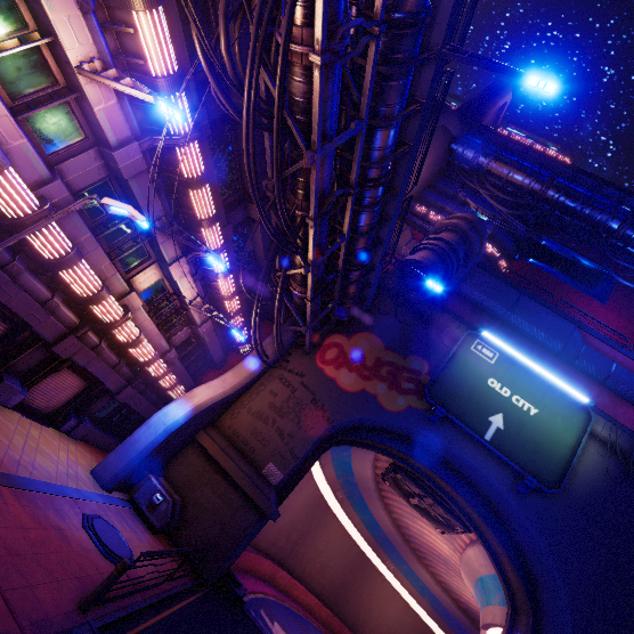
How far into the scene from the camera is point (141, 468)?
52.4 ft

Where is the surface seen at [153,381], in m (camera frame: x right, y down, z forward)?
(-8.25, 3.20, 18.50)

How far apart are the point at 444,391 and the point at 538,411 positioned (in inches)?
198

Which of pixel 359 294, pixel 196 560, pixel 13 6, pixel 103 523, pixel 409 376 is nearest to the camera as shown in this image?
pixel 13 6

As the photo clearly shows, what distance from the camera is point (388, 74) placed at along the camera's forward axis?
9983mm

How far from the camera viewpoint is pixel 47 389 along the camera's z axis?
555 inches

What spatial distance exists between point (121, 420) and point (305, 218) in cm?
1478

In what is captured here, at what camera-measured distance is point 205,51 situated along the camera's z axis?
22.4ft

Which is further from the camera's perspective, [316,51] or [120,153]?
[120,153]

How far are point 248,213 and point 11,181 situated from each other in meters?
9.53

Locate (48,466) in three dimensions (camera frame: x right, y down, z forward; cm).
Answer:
(-845, 469, 1166)

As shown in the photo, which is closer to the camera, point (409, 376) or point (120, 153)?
point (120, 153)

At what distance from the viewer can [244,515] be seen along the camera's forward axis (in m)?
17.0

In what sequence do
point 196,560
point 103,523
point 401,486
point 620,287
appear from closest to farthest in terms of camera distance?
point 103,523
point 196,560
point 401,486
point 620,287

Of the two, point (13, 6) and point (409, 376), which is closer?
point (13, 6)

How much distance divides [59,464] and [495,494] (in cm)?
1941

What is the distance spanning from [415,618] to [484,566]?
98.8 feet

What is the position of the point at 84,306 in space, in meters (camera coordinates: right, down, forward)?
(-7.82, -0.39, 12.26)

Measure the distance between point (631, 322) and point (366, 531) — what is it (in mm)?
34509

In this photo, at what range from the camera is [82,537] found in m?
10.1

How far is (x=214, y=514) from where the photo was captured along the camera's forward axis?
55.7 ft

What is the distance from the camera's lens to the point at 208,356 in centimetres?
2141

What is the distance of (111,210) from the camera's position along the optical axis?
9.11m
